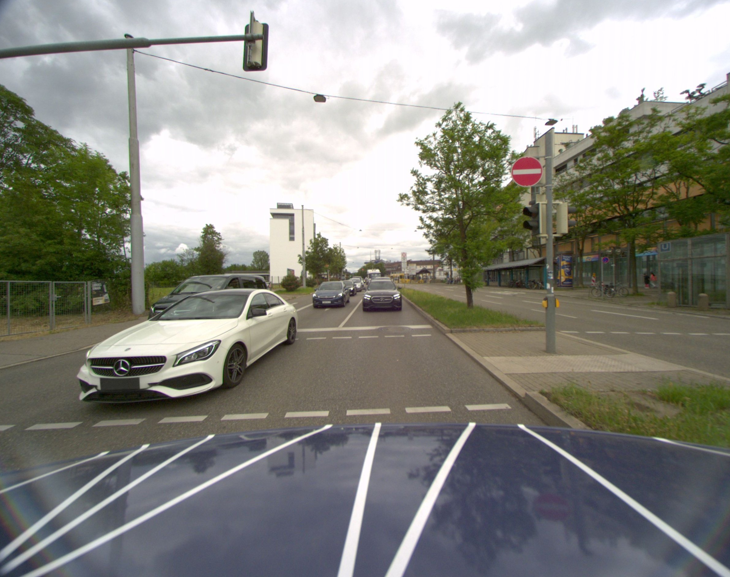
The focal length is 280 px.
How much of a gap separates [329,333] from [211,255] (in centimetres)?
6399

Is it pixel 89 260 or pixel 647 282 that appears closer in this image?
pixel 89 260

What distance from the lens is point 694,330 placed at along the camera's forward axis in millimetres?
8406

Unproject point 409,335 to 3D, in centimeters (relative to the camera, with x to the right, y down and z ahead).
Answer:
(128, 135, 789)

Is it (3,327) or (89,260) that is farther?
(89,260)

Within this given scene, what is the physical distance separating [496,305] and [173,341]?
1602cm

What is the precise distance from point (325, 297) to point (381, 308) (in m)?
3.71

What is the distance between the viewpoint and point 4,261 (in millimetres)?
10541

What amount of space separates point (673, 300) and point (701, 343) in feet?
32.5

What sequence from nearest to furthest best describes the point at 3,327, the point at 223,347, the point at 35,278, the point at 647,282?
the point at 223,347 → the point at 3,327 → the point at 35,278 → the point at 647,282

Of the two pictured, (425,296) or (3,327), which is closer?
(3,327)

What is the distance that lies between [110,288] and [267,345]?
1057cm

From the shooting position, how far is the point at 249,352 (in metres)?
4.76

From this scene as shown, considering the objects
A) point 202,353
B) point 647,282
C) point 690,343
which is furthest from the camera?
point 647,282

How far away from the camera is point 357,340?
25.2ft

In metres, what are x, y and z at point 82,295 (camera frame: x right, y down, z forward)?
(-10.79, 0.28, 11.28)

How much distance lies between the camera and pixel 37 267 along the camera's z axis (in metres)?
10.3

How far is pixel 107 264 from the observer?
12.0m

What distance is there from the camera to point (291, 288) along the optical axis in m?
30.4

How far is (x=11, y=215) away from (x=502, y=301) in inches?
968

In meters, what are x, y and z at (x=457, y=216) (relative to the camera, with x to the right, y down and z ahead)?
(3.87, -2.98, 11.39)

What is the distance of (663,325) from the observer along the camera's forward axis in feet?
30.6

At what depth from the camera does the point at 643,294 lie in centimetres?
2019
